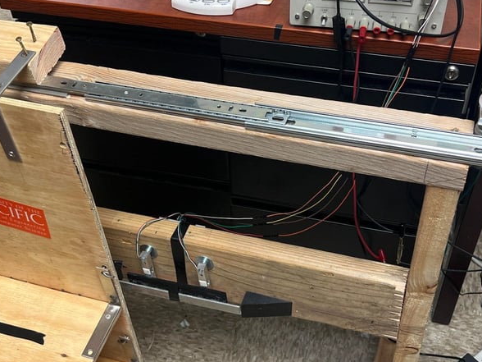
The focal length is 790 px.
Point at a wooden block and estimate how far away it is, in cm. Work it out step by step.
Pixel: (274, 272)
Edge pixels: (105, 230), (400, 305)
Apparent span = √((400 − 105)² + (305 − 230)²) = 304 px
Physical span ≈ 53.0 cm
Depth = focal length × physical span / apparent span = 790 × 53.0 / 304 = 137.7 cm
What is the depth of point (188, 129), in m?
1.205
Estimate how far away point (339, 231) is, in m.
1.789
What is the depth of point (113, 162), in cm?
184.7
